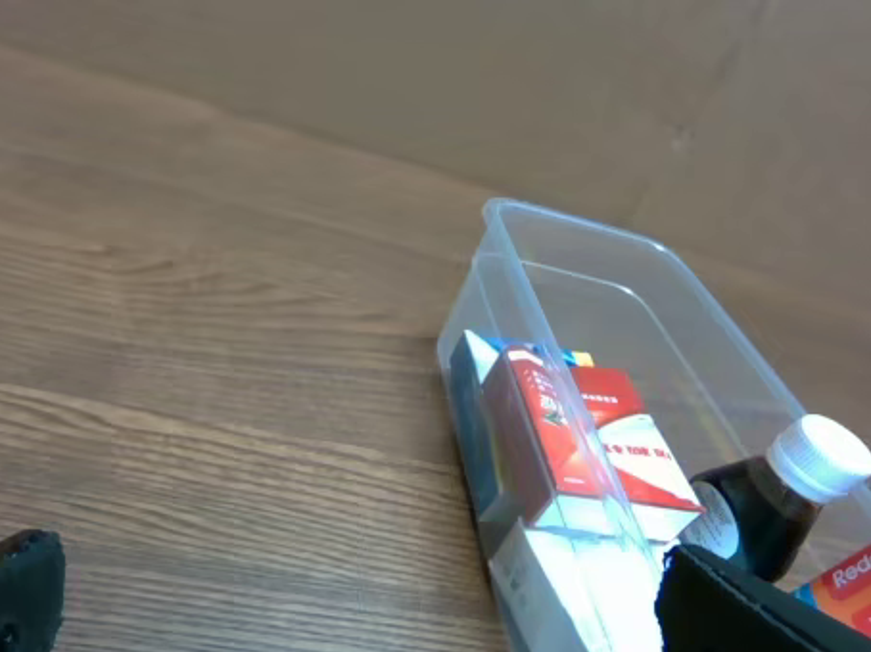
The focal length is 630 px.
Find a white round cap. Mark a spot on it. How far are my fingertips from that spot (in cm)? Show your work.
Where the fingertips would meet: pixel (353, 567), depth: about 9.5 cm
White round cap: pixel (820, 457), depth: about 23.7 cm
Forward = object depth - fingertip depth = 23.7 - 9.5 = 14.2 cm
Right of the fingertips: about 17.8 cm
Down from the fingertips: about 0.9 cm
Total distance = sqrt(forward^2 + right^2 + down^2) = sqrt(14.2^2 + 17.8^2 + 0.9^2) = 22.8 cm
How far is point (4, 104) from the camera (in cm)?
45.0
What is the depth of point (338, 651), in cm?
23.6
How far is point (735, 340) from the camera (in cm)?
31.6
